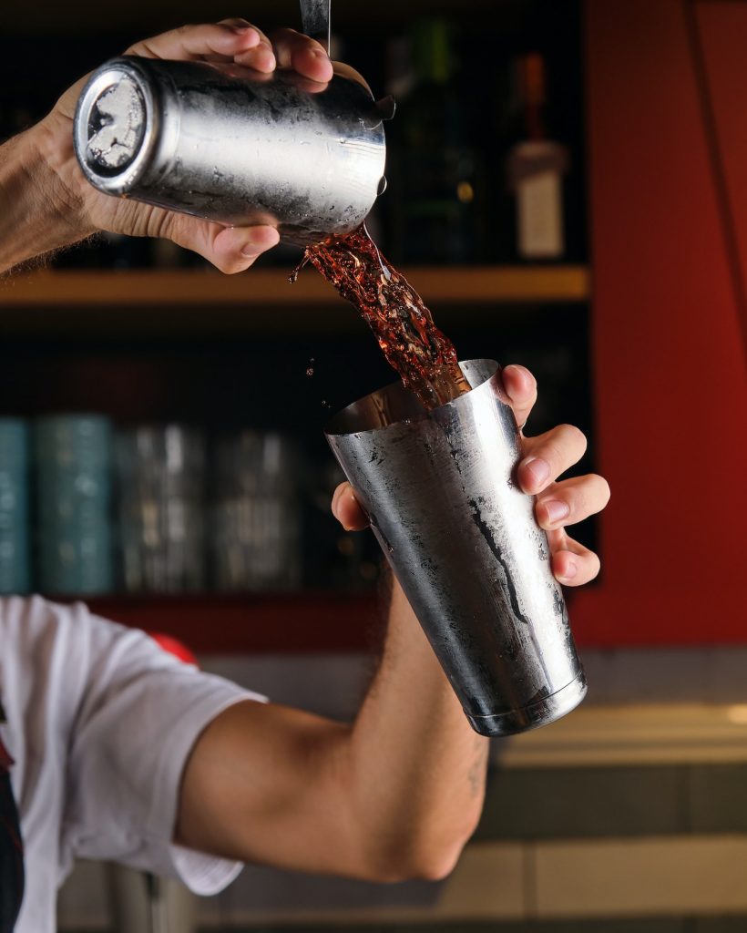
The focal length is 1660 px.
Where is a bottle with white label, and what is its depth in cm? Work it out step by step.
Pixel: (537, 171)
Edge pixels: (528, 54), (542, 260)
Apparent size = sqrt((542 - 528)^2 + (260 - 54)^2) = 206 px
Actual size: about 25.1 cm
Distance = focal length * actual size / apparent size = 1660 * 25.1 / 206 = 202.3 cm
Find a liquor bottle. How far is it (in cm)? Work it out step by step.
Pixel: (432, 158)
Edge pixels: (426, 20), (437, 261)
Apparent size = sqrt((437 - 426)^2 + (261 - 20)^2) = 241 px
Actual size: about 30.1 cm
Distance = focal length * actual size / apparent size = 1660 * 30.1 / 241 = 207.3 cm
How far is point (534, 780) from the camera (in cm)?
214.0
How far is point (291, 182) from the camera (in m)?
1.068
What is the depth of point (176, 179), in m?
1.041
